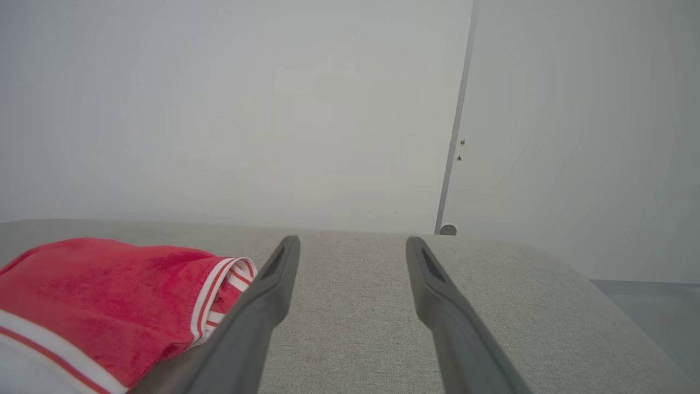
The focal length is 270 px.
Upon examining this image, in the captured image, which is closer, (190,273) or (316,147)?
(190,273)

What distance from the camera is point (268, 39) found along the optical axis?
0.513 meters

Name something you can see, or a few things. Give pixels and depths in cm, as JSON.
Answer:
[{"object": "garment", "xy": [109, 295], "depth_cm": 20.5}]

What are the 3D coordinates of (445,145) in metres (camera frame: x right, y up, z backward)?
(0.211, 0.112, -0.593)

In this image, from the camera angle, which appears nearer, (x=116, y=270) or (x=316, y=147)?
(x=116, y=270)

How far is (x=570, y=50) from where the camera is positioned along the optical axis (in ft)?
1.775

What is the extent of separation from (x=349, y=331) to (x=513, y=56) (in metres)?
0.609

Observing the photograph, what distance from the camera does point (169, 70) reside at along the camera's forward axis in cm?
53.3

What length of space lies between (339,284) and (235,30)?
1.649 feet

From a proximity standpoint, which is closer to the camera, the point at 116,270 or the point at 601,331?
the point at 116,270

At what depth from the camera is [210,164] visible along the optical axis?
0.616 m

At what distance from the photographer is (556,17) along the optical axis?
0.517 m

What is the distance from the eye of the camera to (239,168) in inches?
24.36

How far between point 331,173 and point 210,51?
341 millimetres

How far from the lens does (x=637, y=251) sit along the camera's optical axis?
0.730 metres

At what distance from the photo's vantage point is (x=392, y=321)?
0.901 feet

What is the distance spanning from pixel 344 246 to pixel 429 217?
32.4 cm

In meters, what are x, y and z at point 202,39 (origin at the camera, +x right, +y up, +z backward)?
(-0.283, 0.302, -0.512)
